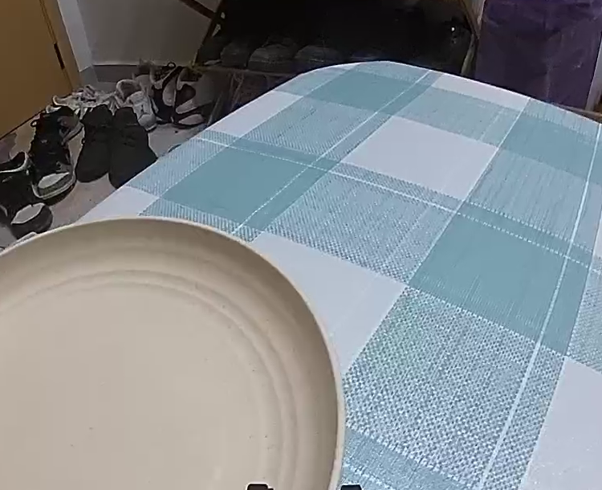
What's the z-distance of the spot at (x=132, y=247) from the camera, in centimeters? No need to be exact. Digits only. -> 21
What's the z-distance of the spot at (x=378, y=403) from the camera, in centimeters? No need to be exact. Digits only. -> 17
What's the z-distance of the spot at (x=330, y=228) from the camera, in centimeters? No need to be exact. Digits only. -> 24
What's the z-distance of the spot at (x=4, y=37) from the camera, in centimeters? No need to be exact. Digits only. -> 147
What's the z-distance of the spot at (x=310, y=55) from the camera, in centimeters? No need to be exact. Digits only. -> 99
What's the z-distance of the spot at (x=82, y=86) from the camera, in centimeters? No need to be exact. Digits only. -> 183
